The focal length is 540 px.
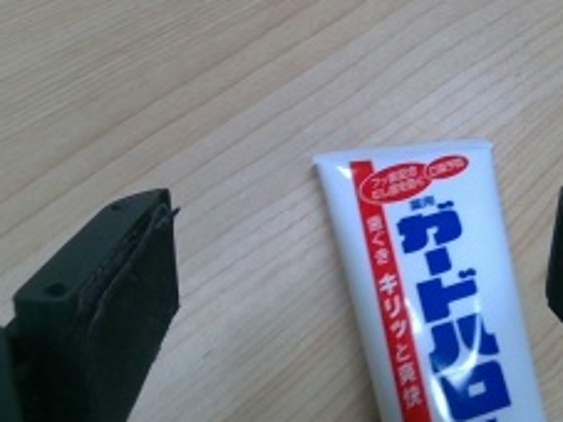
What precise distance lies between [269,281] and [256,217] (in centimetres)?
2.2

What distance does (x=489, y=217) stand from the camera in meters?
0.162

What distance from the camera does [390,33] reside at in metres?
0.202

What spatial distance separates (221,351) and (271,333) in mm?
16

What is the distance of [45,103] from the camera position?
0.637ft

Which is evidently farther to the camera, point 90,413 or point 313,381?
point 313,381

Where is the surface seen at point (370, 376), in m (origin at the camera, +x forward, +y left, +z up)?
(0.153, -0.025, -0.047)

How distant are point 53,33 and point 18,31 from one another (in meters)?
0.013

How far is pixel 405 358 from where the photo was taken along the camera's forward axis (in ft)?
0.477

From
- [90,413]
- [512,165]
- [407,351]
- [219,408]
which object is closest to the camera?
[90,413]

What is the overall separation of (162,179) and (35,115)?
0.052 meters

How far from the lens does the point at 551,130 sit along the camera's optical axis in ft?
0.626

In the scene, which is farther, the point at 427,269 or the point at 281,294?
the point at 281,294

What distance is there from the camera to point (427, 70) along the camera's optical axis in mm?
198

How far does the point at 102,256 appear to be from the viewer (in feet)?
0.247

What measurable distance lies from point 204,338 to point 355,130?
0.088m

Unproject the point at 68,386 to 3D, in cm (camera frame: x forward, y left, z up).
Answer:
(7.0, 2.7, -2.2)

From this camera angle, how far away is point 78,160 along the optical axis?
0.188 m

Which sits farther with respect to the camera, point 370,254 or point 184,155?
point 184,155

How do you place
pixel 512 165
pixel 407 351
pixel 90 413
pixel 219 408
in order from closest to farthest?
pixel 90 413
pixel 407 351
pixel 219 408
pixel 512 165

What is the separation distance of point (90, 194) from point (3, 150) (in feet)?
0.116

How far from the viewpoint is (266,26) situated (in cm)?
20.3

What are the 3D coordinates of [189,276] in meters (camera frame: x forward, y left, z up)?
(0.177, 0.030, -0.021)
